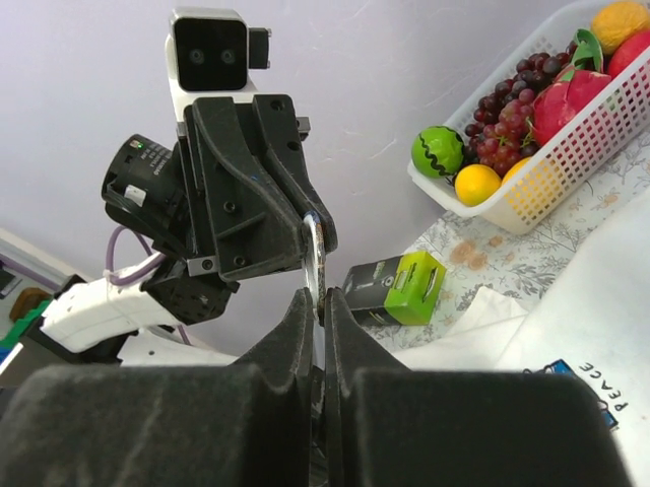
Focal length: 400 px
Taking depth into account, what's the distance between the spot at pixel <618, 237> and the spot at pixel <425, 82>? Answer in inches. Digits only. 15.4
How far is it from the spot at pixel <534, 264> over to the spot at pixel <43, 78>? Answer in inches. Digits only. 29.3
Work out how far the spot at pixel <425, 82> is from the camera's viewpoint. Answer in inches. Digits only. 26.2
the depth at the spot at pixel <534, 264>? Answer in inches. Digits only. 19.3
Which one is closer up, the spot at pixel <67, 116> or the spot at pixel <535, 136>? spot at pixel <535, 136>
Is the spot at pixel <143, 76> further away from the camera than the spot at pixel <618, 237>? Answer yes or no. yes
